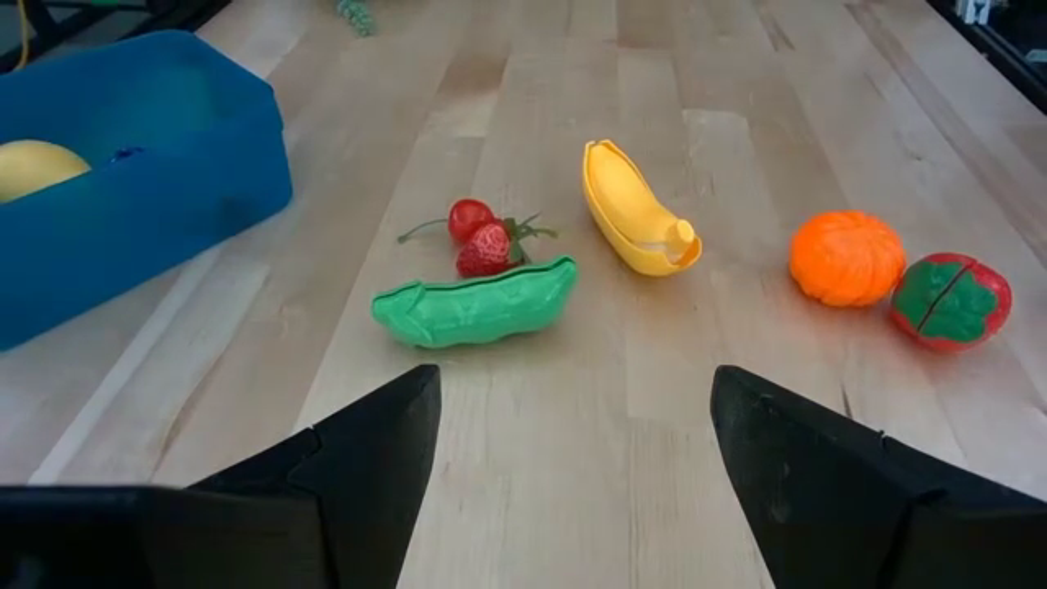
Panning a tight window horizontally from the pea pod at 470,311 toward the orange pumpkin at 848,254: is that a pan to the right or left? right
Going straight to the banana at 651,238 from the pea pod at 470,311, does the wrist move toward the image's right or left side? right
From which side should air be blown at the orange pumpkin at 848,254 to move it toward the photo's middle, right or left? right
